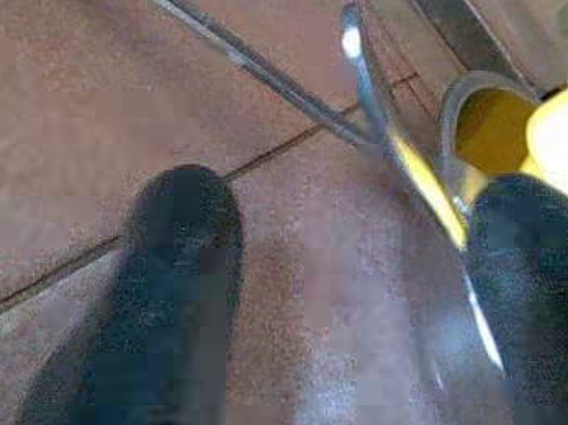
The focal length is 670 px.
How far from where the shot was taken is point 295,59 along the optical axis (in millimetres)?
176

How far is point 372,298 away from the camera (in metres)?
0.154

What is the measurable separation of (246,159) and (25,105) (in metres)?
0.049

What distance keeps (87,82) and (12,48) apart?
1.4 cm

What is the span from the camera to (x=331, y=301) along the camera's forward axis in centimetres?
14.4

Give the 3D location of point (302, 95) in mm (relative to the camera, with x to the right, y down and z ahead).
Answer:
(4, -24, 135)

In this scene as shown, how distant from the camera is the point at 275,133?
0.156 metres

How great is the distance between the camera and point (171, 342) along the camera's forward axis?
7.1 cm

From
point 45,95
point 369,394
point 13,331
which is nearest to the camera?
point 13,331

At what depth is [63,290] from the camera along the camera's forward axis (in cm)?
10.2

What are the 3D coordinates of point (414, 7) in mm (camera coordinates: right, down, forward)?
(46, -73, 226)

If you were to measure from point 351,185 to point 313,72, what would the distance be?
1.38 inches

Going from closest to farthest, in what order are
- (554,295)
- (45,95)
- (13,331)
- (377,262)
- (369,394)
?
(554,295)
(13,331)
(45,95)
(369,394)
(377,262)

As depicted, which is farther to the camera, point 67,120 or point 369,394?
point 369,394

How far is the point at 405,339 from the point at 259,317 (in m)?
0.044

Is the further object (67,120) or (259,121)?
(259,121)

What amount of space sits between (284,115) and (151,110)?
4.0 centimetres

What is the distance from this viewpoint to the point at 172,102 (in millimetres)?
136

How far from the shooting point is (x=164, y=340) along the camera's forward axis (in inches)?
2.80

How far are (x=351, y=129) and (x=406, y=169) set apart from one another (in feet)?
0.080

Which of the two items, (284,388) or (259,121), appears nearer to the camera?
(284,388)

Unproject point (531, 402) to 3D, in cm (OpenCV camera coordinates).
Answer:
(2.9, 2.2, 7.7)

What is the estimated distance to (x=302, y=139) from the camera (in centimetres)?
16.2
